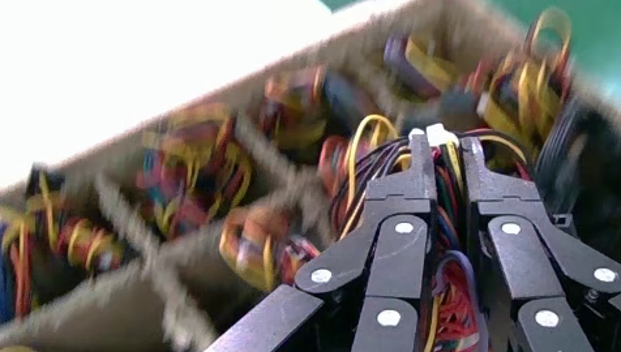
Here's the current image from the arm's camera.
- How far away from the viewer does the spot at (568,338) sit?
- 8.1 cm
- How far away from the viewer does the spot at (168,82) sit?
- 73.0 cm
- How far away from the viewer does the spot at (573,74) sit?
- 36.4 cm
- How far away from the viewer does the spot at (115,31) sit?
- 78.3 cm
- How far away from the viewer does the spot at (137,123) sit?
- 36.2 cm
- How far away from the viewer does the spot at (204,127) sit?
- 36.2 cm
